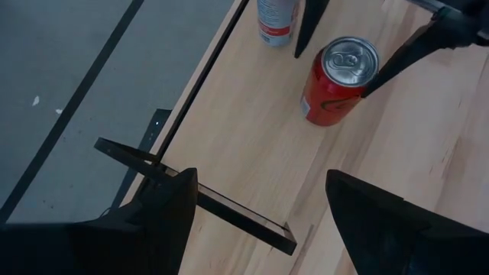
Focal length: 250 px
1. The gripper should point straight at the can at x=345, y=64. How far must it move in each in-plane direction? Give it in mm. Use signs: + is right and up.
(+82, +43)
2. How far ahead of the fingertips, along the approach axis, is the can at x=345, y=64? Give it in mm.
143
